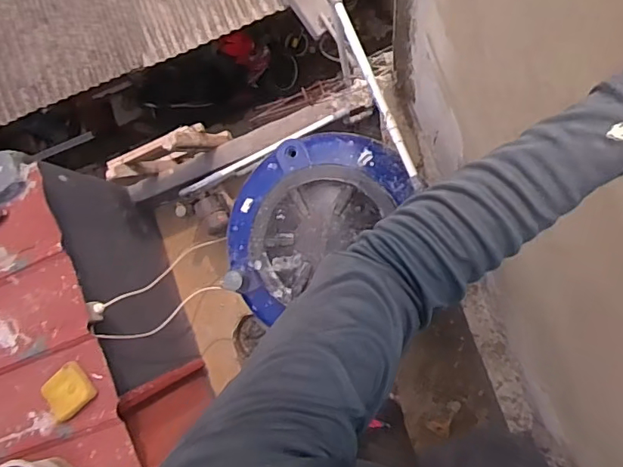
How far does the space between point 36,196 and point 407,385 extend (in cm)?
158.3

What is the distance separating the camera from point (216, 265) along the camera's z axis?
7.850 feet

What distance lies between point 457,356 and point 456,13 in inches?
59.11

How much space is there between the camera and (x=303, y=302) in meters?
0.372

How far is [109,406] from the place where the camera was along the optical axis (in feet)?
5.017

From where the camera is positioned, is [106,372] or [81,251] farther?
[81,251]

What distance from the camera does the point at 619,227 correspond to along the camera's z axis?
0.703m

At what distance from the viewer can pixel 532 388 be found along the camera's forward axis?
176.0 centimetres

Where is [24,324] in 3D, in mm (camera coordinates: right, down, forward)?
(-897, 285, 1610)

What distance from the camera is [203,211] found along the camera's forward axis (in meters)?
2.156

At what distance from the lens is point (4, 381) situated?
1607 mm

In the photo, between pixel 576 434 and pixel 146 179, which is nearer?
pixel 576 434

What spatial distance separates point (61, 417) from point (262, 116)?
134.0cm

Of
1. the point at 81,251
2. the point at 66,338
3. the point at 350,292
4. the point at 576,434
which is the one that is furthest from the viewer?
the point at 81,251

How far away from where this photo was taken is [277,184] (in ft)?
4.764

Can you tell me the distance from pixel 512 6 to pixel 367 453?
69.5 centimetres

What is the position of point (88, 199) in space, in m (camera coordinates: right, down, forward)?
(-0.803, -0.124, 1.850)

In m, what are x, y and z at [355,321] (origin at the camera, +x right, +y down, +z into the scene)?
(0.029, 0.059, 0.342)

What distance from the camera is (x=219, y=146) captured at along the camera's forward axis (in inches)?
87.06

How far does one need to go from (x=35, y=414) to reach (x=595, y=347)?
1523 millimetres

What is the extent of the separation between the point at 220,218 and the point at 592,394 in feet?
4.669

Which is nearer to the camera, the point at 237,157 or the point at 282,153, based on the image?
the point at 282,153

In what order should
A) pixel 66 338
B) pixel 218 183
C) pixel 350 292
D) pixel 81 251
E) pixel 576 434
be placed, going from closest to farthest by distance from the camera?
pixel 350 292
pixel 576 434
pixel 66 338
pixel 81 251
pixel 218 183
